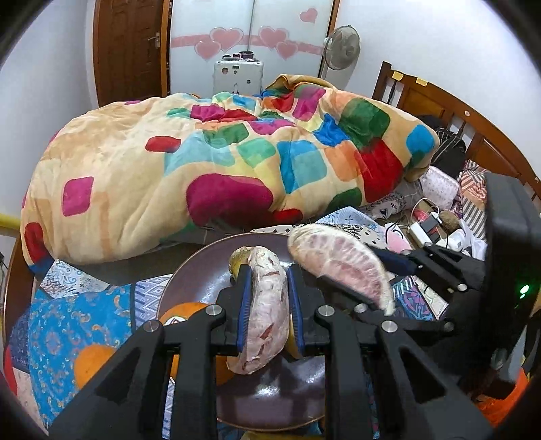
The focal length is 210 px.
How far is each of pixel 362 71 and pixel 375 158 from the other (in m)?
1.409

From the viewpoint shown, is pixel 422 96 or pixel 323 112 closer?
pixel 323 112

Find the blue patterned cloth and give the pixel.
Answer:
(51, 335)

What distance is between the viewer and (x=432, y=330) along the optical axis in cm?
7.7

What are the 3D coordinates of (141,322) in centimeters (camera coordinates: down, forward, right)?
(10.2, 15.5, -12.7)

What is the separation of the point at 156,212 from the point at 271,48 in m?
1.873

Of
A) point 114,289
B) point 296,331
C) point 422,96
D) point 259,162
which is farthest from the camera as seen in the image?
point 422,96

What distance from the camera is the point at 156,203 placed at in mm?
308

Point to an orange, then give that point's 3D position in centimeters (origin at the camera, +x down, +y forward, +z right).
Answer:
[184,312], at (6.3, 11.9, -5.8)

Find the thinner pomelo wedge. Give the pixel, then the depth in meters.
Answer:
(265, 304), 0.101 meters

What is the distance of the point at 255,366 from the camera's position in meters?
0.092

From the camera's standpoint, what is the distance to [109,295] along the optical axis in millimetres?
166

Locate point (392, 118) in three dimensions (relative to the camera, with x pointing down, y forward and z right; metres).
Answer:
(-0.273, 0.454, 0.334)

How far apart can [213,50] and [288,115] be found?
1.263 metres

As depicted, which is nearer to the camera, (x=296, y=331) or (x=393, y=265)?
(x=296, y=331)

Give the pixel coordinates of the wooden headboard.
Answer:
(439, 97)

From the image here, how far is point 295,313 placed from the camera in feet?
0.274

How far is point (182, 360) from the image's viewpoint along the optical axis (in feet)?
0.165

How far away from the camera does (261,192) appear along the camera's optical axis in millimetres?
364

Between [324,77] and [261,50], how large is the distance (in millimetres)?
622

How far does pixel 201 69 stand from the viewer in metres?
1.371
